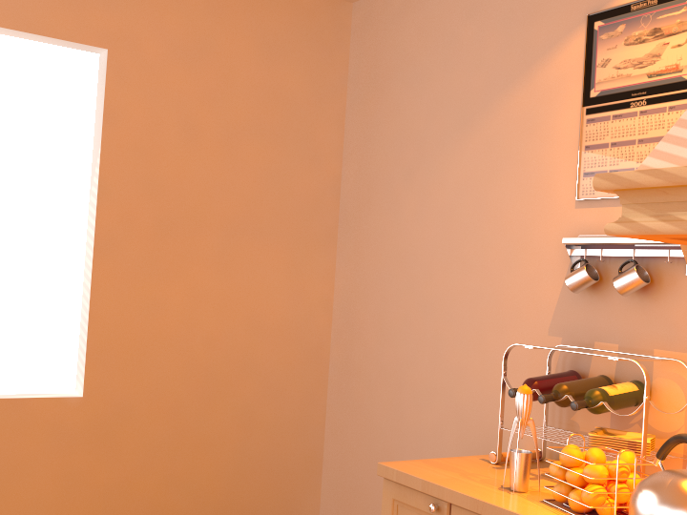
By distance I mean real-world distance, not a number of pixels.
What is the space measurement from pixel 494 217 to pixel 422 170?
1.53 feet

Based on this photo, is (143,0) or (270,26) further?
(270,26)

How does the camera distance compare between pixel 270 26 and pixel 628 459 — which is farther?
pixel 270 26

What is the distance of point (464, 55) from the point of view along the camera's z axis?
10.7 ft

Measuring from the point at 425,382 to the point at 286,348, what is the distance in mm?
712

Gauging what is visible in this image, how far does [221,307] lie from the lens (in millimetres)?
3559

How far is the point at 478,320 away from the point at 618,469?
108 cm

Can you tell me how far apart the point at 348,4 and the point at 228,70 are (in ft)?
2.37

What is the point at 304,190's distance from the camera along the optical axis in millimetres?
3789

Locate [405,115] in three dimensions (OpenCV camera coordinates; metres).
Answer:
(0.25, -0.59, 3.55)

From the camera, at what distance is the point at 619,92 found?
8.78 feet

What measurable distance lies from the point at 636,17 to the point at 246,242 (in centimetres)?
177

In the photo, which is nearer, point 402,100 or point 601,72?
point 601,72

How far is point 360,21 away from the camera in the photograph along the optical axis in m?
3.86

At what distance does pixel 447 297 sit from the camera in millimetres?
3253

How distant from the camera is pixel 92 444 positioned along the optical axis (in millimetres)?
3245

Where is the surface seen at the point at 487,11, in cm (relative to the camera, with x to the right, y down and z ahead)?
(53, -91, 319)

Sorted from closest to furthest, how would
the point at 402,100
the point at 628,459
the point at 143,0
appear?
1. the point at 628,459
2. the point at 143,0
3. the point at 402,100

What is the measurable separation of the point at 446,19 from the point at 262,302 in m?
1.40

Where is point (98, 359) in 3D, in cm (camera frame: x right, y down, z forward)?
(-96, 40, 326)

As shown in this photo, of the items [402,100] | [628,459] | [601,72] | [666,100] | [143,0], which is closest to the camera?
[628,459]

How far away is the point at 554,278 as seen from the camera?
2.84 meters

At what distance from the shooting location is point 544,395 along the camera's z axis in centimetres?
245
